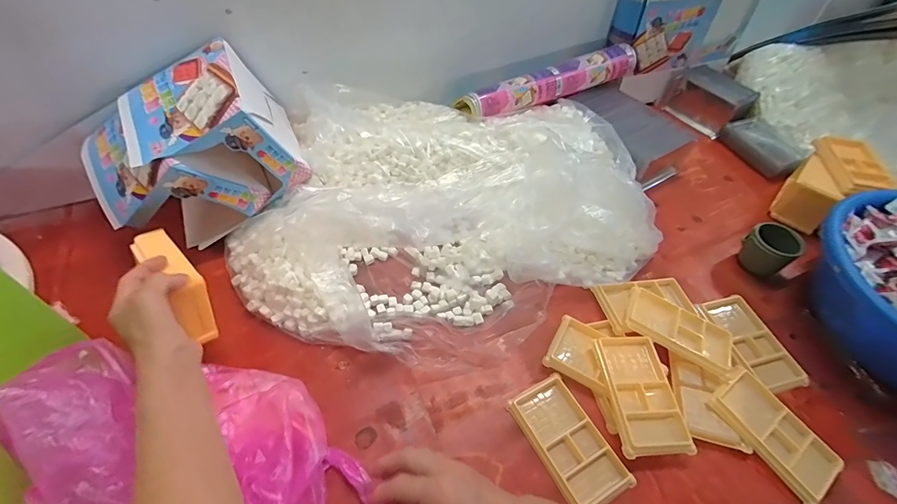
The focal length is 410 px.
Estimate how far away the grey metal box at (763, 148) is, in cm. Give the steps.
Endpoints: (728, 123), (794, 170)
Real size ≈ 16.3 cm
Size in the image = √((794 - 728)² + (170 - 123)²) = 81 px
Distance = focal length · real size / size in the image = 410 · 16.3 / 81 = 82.5 cm
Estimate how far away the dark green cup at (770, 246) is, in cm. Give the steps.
Endpoints: (739, 251), (804, 251)
Real size ≈ 10.1 cm
Size in the image = 804 - 739 = 65 px
Distance = focal length · real size / size in the image = 410 · 10.1 / 65 = 63.7 cm
